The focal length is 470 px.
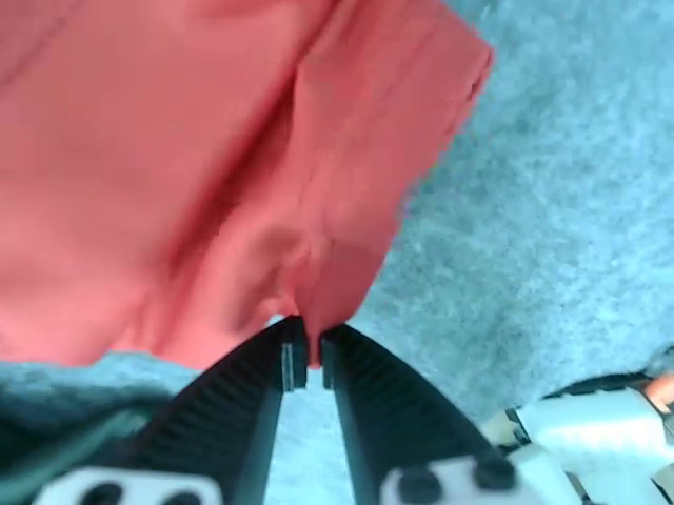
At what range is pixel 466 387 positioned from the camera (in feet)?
0.632

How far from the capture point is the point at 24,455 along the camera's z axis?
15.0cm

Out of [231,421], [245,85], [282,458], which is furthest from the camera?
[282,458]

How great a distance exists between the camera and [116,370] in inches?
6.37

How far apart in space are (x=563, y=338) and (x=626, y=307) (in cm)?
2.5

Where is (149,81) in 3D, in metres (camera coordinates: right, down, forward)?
(-0.043, -0.040, 0.110)

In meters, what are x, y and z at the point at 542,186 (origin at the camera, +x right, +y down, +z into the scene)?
(0.064, -0.020, 0.146)

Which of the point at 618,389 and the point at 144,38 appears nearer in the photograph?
the point at 144,38

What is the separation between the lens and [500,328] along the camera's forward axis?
178mm

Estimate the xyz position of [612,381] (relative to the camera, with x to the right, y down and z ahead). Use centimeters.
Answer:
(12.0, 5.5, 20.6)

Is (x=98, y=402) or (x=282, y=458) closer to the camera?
(x=98, y=402)

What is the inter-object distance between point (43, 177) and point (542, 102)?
13.0 centimetres

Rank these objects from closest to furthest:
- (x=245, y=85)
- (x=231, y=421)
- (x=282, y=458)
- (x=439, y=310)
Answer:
(x=231, y=421)
(x=245, y=85)
(x=439, y=310)
(x=282, y=458)

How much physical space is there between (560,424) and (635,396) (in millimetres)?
40

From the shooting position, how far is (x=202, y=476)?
0.078 m

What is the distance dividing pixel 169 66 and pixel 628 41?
11.7cm

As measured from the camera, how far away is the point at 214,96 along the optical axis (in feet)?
0.369

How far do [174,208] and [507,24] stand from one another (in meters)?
0.096

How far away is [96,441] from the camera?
0.518ft

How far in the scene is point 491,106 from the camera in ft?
0.423

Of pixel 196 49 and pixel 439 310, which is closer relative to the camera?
pixel 196 49

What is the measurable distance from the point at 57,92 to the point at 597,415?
220mm

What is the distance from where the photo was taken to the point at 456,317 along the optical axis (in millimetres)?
171
